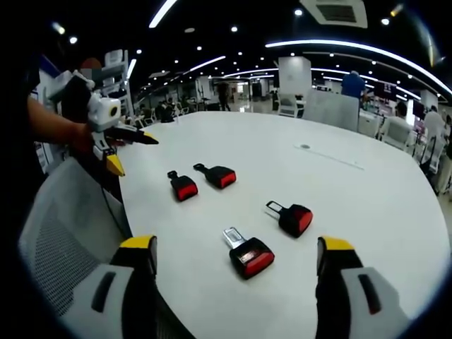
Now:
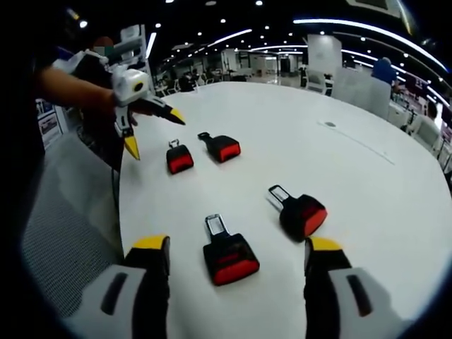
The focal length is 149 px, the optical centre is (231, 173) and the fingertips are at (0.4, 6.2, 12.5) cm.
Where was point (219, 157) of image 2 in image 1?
[219, 185]
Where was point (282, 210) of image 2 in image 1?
[280, 218]
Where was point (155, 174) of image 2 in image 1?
[163, 203]
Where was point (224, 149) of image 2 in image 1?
[224, 177]
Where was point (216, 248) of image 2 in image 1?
[239, 250]
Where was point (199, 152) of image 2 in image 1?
[199, 182]
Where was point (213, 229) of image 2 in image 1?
[231, 238]
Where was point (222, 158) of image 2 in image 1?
[222, 185]
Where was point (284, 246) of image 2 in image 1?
[286, 242]
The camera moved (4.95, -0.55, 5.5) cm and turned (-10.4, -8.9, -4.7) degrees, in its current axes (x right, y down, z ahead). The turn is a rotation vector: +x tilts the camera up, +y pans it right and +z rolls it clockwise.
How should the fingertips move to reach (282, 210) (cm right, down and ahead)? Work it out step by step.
Same point in image 1: (280, 218)
Lens distortion: small
With the camera's turn undone = (280, 218) rotated by (10.4, 8.9, 4.7) degrees = (302, 196)
Parallax in x = 302 - 282 = 20 px
Pixels from centre = 302 - 231 = 71 px
Depth = (focal length * move right - pixels from centre * move ahead) / parallax = (149 * 4.95 - 71 * 5.5) / 20 = (737.55 - 390.5) / 20 = 347.05 / 20 = 17.4 cm
Right of the camera ≈ 6.4 cm
Down from the camera ≈ 4.6 cm
Offset = (right, down, depth) - fingertips = (6.4, 4.6, 17.4) - (0.4, 6.2, 12.5) = (6.0, -1.6, 4.9) cm
Between the fingers? no
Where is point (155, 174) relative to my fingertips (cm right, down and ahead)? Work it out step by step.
Same point in image 1: (163, 203)
Lens distortion: small
With the camera's turn undone = (163, 203) rotated by (10.4, 8.9, 4.7) degrees = (189, 170)
Parallax in x = 189 - 155 = 34 px
Pixels from centre = 189 - 231 = -42 px
Depth = (focal length * move right - pixels from centre * move ahead) / parallax = (149 * 4.95 - (-42) * 5.5) / 34 = (737.55 - (-231)) / 34 = 968.55 / 34 = 28.5 cm
Right of the camera ≈ -16.0 cm
Down from the camera ≈ 0.3 cm
Offset = (right, down, depth) - fingertips = (-16.0, 0.3, 28.5) - (0.4, 6.2, 12.5) = (-16.4, -5.9, 16.0) cm
Between the fingers? no
